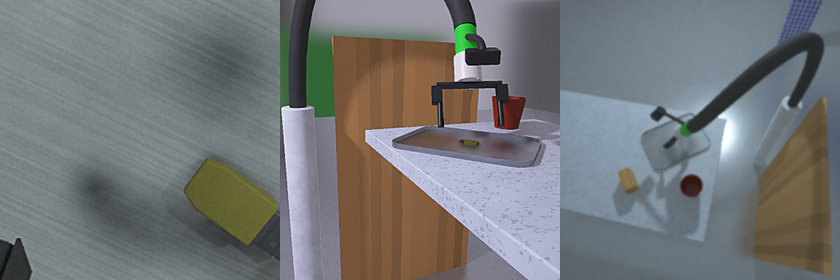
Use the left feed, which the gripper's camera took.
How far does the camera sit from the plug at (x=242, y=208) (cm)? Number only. 14.7
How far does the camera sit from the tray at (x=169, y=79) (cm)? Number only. 15.4
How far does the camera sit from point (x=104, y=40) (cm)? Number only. 15.5
